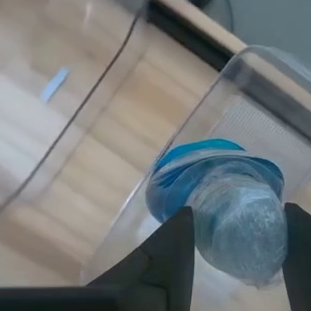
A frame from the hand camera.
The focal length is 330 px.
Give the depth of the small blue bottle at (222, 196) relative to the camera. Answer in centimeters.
10 centimeters or so.
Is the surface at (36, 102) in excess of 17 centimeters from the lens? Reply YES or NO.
YES
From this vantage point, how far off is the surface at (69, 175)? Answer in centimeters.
It's roughly 35 centimeters from the lens.
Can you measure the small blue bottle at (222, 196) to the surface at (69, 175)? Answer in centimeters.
About 28 centimeters.
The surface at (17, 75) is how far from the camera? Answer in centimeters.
Somewhere near 36 centimeters.
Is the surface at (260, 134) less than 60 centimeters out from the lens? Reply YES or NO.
YES
